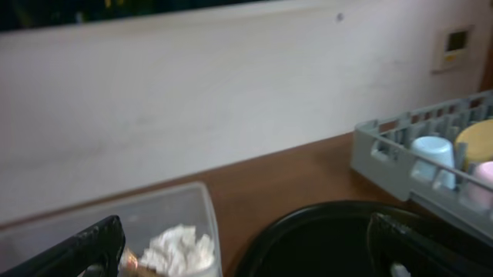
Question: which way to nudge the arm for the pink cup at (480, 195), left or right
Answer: Right

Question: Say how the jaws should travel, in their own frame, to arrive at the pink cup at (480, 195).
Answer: 32.2 centimeters right, 14.8 centimeters down and 20.2 centimeters forward

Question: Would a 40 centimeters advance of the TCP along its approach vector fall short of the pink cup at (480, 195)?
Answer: No

